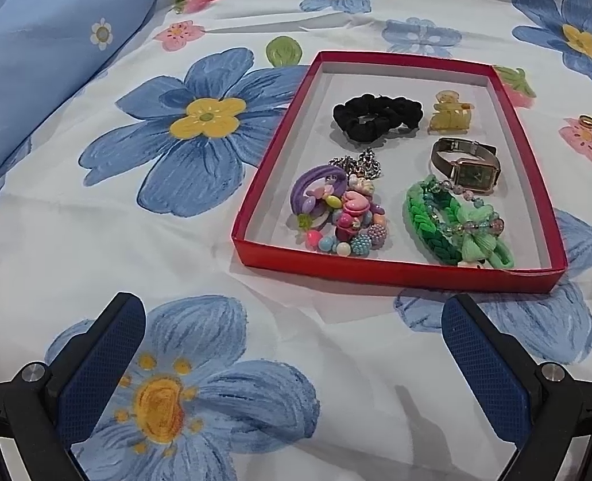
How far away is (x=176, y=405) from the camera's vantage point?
0.15m

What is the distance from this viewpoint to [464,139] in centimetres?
29.3

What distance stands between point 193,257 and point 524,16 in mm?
602

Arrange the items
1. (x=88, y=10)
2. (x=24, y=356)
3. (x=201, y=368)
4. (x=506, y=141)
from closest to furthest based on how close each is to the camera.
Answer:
(x=201, y=368) < (x=24, y=356) < (x=506, y=141) < (x=88, y=10)

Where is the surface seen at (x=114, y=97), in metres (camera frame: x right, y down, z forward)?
(-0.235, -0.177, 0.384)

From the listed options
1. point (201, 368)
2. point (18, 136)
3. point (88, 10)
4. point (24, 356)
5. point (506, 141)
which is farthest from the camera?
point (88, 10)

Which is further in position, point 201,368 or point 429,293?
point 429,293

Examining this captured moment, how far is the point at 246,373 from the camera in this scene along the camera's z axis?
14.2 cm

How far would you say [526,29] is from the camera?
39.4 cm

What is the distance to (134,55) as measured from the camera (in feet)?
1.43

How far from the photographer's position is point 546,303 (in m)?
0.17

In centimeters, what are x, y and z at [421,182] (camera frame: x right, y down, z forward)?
(9.4, -4.2, 25.1)

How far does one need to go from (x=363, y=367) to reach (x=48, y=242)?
0.860 ft

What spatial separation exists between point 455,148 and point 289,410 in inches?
10.00

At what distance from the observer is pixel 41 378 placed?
6.5 cm

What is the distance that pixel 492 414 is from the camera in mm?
76

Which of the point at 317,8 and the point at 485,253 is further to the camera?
the point at 317,8

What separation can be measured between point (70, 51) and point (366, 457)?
1.830 ft

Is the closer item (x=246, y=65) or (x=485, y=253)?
(x=485, y=253)

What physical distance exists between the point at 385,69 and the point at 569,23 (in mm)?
407

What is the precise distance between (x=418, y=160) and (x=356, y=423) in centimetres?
22.4

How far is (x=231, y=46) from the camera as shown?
433 mm

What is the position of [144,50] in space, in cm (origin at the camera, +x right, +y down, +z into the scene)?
(-22.9, -27.7, 43.9)
